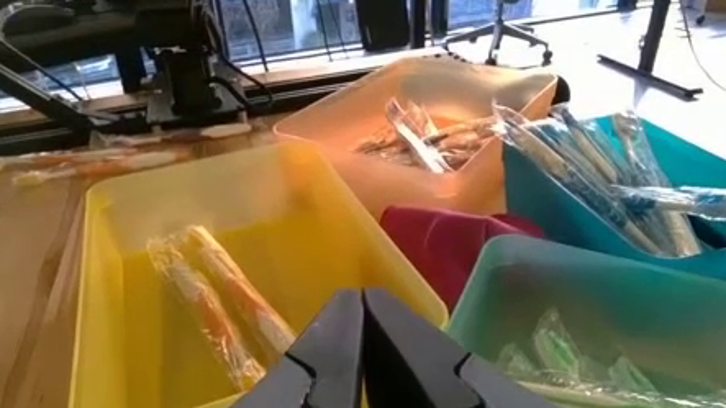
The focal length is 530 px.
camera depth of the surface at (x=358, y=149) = 0.564 meters
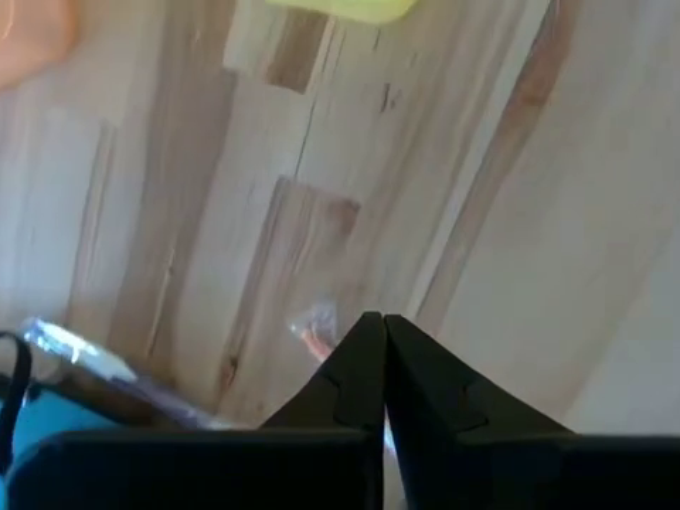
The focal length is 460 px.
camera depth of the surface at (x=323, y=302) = 0.233 meters
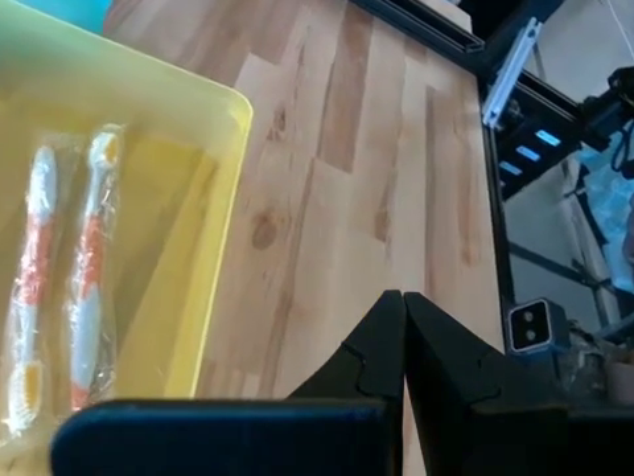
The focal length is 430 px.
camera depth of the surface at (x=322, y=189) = 0.402 meters
